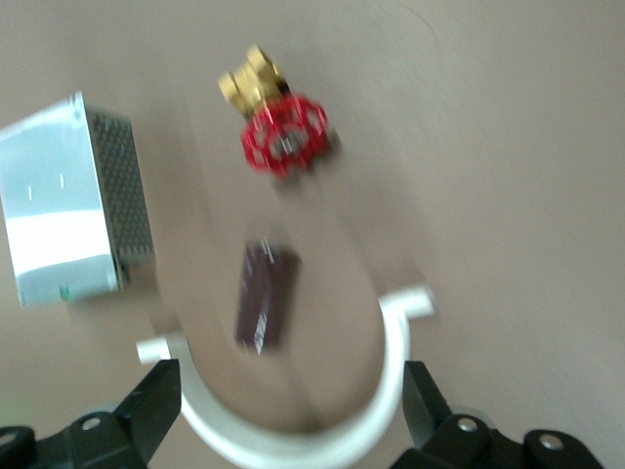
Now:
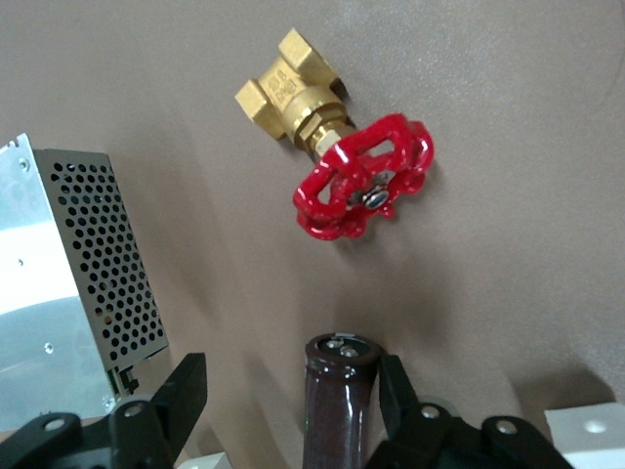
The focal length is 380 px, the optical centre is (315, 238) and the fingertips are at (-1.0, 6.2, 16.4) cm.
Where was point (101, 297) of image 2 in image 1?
[114, 211]
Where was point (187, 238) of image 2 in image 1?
[179, 180]
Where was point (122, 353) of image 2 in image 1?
[123, 252]
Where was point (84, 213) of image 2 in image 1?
[110, 153]
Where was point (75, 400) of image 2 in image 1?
[87, 279]
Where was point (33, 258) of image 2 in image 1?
[75, 180]
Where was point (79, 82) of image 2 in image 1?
[118, 68]
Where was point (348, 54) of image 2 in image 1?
[292, 66]
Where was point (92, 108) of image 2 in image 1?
[124, 86]
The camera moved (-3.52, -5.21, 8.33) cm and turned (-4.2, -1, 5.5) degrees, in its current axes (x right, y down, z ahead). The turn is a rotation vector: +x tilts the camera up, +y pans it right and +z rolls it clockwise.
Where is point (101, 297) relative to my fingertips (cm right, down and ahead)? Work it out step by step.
Same point in image 1: (114, 211)
Lens distortion: small
Corrected for the turn = (114, 211) rotated by (4.2, 1, -5.5) degrees = (118, 202)
Shift in y = 202 − 297 = -95 px
Pixels from centre = 202 − 238 = -36 px
Depth = (focal length × move down − pixels from centre × move ahead) / shift = (380 × (-5.21) − (-36) × 8.33) / (-95) = (-1979.8 − (-299.88)) / (-95) = -1679.92 / (-95) = 17.7 cm
Right of the camera = (x − centre x) × depth / focal length = (101 − 315) × 17.7 / 380 = -10.0 cm
Down from the camera = (y − centre y) × depth / focal length = (297 − 238) × 17.7 / 380 = 2.7 cm
Offset = (right, down, depth) − fingertips = (-10.0, 2.7, 17.7) − (-1.0, 6.2, 16.4) = (-9.0, -3.5, 1.3) cm
Between the fingers? no
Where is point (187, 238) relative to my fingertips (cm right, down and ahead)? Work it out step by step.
Same point in image 1: (179, 180)
Lens distortion: small
Corrected for the turn = (179, 180) rotated by (4.2, 1, -5.5) degrees = (178, 165)
Shift in y = 165 − 238 = -73 px
Pixels from centre = 165 − 238 = -73 px
Depth = (focal length × move down − pixels from centre × move ahead) / shift = (380 × (-5.21) − (-73) × 8.33) / (-73) = (-1979.8 − (-608.09)) / (-73) = -1371.71 / (-73) = 18.8 cm
Right of the camera = (x − centre x) × depth / focal length = (187 − 315) × 18.8 / 380 = -6.3 cm
Down from the camera = (y − centre y) × depth / focal length = (238 − 238) × 18.8 / 380 = 0.0 cm
Offset = (right, down, depth) − fingertips = (-6.3, 0.0, 18.8) − (-1.0, 6.2, 16.4) = (-5.3, -6.2, 2.4) cm
Between the fingers? no
